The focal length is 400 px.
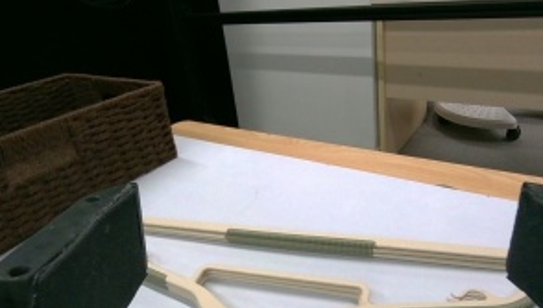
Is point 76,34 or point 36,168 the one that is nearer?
point 36,168

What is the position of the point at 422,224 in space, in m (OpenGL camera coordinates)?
(0.152, -0.071, -0.394)

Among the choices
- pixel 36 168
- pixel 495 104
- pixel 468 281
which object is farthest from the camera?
pixel 495 104

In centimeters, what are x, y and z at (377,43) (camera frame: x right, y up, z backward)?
(39.3, 40.7, -148.1)

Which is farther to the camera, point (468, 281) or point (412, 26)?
point (412, 26)

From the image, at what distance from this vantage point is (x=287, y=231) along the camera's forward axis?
0.402 meters

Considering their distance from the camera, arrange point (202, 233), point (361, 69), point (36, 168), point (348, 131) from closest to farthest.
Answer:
point (202, 233) → point (36, 168) → point (361, 69) → point (348, 131)

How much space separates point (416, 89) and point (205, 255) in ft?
4.265

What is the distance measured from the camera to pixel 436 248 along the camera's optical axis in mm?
347

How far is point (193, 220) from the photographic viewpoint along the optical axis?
46.4 cm

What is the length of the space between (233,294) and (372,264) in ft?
0.415

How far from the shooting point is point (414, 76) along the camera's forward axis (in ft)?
4.854

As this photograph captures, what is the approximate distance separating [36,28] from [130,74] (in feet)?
0.988

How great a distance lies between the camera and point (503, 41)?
1.251 m

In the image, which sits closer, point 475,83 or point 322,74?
point 475,83

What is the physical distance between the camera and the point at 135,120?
55.6cm

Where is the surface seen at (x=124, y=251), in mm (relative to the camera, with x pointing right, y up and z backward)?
(-31, -21, -85)

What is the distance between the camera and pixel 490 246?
13.79 inches

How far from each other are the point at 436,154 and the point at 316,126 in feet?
1.778

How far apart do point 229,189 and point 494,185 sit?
324 mm

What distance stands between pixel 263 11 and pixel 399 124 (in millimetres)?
817

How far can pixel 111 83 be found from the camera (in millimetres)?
654

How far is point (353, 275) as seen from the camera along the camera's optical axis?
0.346 m
